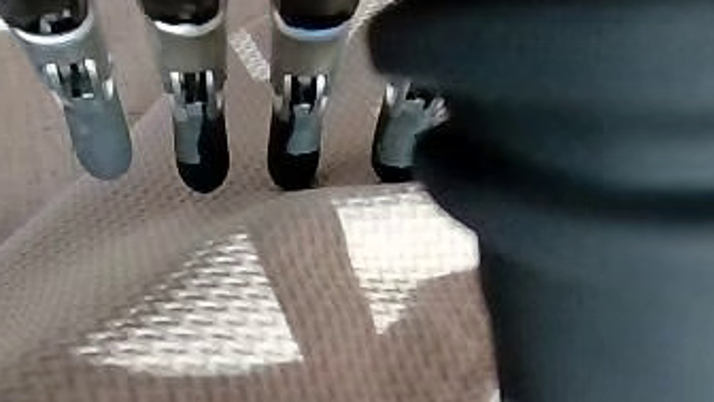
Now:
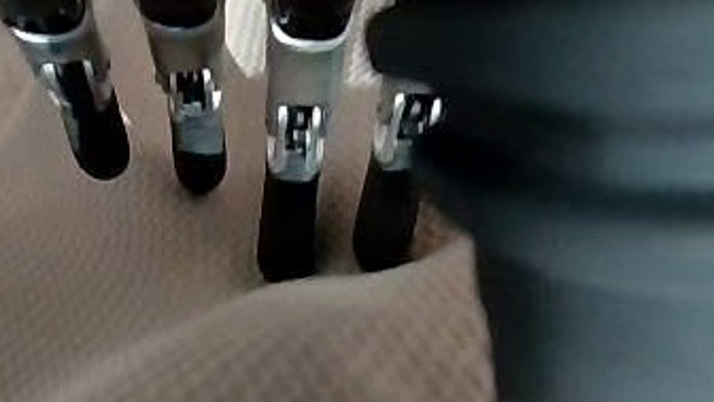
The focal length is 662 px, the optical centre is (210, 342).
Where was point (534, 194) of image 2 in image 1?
on the gripper
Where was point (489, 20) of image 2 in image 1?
on the gripper
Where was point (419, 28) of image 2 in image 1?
on the gripper
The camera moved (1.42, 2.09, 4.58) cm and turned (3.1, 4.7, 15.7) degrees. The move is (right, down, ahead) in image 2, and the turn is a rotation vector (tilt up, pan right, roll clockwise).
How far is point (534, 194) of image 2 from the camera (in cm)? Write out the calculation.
In image 1: it moves with the camera, so can't triangulate
Depth: about 6.5 cm
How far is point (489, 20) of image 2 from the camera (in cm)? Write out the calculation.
In image 1: it moves with the camera, so can't triangulate
Depth: about 6.0 cm
